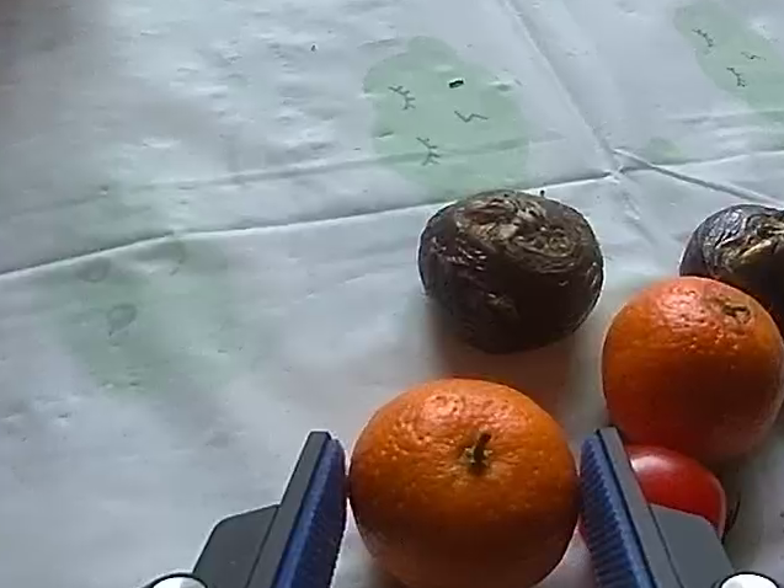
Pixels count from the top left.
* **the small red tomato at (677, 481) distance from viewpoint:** 0.127 m.
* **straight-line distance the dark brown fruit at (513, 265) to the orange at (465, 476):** 0.051 m.
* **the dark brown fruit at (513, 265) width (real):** 0.038 m.
